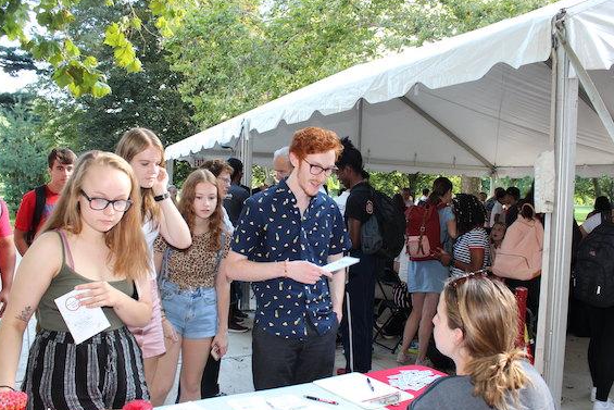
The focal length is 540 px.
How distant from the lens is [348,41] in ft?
50.7

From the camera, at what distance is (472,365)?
1436 millimetres

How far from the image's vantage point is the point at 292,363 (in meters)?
2.52

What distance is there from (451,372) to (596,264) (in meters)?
1.83

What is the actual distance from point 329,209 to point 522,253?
8.03 feet

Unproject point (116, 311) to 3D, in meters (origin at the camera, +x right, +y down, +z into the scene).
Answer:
(-0.68, 0.38, 1.95)

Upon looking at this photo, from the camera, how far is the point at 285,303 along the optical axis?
96.9 inches

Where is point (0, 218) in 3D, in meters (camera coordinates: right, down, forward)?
(-2.12, 0.09, 3.77)

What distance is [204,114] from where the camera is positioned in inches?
719

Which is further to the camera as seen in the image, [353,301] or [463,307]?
[353,301]

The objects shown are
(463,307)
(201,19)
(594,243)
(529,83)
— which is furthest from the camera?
(201,19)

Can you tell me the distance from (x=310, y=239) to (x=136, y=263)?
0.83 m

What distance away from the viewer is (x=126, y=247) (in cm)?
201

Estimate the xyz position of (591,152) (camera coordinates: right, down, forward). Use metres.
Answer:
(4.07, -0.75, 7.70)

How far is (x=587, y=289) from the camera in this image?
3686 mm

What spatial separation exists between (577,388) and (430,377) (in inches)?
116

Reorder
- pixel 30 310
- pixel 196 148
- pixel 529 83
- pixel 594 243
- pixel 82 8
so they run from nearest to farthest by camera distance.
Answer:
pixel 30 310 < pixel 594 243 < pixel 529 83 < pixel 196 148 < pixel 82 8

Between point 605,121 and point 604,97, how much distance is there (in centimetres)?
316

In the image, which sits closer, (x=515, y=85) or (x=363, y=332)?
(x=363, y=332)

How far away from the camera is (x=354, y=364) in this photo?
179 inches

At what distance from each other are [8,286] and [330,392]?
269cm

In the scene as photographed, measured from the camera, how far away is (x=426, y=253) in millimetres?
5009

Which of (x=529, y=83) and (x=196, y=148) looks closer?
(x=529, y=83)
